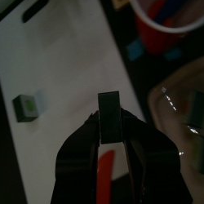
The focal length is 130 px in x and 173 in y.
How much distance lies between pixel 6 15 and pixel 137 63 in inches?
12.91

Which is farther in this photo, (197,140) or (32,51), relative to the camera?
(32,51)

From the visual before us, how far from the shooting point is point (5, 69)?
30.5 centimetres

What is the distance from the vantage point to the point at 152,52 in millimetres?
211

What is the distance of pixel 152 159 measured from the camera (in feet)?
0.232

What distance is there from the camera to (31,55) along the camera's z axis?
288mm

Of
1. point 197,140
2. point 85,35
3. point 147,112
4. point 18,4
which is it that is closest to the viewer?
point 197,140

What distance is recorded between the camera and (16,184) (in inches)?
11.05

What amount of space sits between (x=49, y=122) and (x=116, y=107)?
207 mm

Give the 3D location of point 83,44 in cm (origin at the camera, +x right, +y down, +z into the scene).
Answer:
(-3.7, -8.7, 25.7)

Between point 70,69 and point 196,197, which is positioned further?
point 70,69

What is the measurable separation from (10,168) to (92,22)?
0.300 meters

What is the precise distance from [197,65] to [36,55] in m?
0.313

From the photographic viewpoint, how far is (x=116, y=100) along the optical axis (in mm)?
102

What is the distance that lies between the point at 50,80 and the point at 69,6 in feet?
0.413

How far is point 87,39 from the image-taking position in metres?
0.256

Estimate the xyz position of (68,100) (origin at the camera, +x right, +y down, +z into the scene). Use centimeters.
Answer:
(-6.8, -0.2, 25.9)

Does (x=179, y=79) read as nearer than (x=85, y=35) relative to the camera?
Yes

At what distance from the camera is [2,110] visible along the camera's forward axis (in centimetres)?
30.2

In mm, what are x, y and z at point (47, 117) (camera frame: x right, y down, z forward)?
(-114, 25, 269)

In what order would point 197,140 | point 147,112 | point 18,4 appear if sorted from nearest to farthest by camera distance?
point 197,140 < point 147,112 < point 18,4

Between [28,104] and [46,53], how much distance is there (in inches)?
3.58

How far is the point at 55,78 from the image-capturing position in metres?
0.269
